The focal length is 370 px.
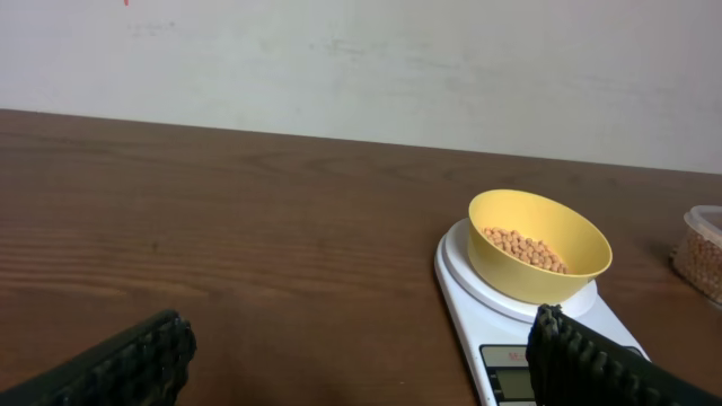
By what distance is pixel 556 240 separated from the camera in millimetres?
351

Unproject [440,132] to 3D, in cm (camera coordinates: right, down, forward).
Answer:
(13.2, -12.4, 64.0)

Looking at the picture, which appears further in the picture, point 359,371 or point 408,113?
point 408,113

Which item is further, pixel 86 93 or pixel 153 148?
pixel 86 93

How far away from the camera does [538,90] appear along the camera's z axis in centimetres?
62.5

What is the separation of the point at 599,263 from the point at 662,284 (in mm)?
188

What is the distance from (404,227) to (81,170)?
37.8cm

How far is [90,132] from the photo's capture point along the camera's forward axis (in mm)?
500

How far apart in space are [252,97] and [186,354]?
0.52 metres

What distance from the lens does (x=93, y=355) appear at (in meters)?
0.07

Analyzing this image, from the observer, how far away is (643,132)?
702 millimetres

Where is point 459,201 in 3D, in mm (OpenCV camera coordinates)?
(128, -3, 496)

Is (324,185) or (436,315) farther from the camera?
(324,185)

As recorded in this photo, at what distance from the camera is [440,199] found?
493 mm

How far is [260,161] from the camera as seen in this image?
50.4 cm

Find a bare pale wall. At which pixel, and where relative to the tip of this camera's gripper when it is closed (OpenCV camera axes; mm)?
[361,56], offset (-4, -256, 458)

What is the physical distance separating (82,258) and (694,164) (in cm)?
105.0

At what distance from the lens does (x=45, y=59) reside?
1.615ft
